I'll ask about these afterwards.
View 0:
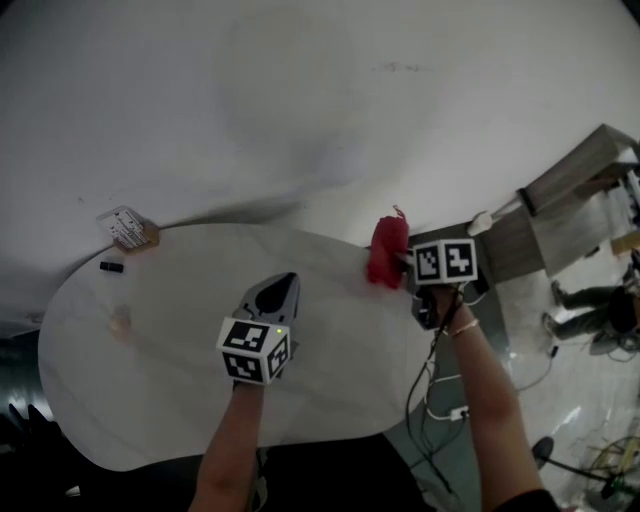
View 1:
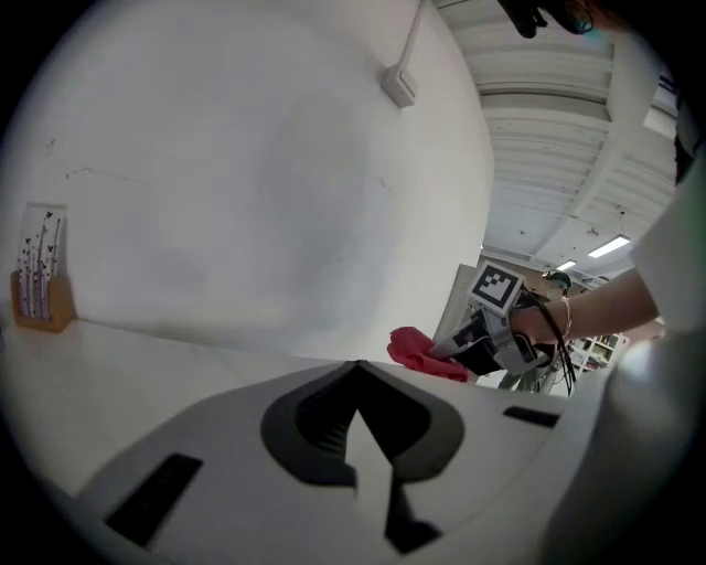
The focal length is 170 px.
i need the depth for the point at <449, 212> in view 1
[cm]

65.0 cm

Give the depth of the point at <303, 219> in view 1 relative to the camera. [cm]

25.1 cm

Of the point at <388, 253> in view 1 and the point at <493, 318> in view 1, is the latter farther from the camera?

no

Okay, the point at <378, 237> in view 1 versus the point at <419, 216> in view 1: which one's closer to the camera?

the point at <378, 237> in view 1

